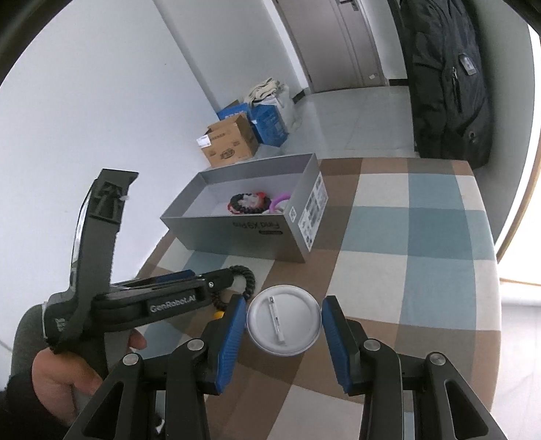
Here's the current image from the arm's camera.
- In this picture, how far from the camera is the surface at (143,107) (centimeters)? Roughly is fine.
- Looks like 90 centimeters.
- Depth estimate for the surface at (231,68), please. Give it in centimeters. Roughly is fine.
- It's roughly 137 centimeters from the lens.
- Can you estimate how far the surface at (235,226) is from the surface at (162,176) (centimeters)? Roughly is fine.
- Straight line: 103 centimeters.
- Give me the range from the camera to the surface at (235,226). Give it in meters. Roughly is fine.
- The surface at (235,226) sits about 0.20 meters away.
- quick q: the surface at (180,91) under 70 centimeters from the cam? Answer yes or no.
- No.
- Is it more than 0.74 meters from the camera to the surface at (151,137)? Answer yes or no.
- Yes.
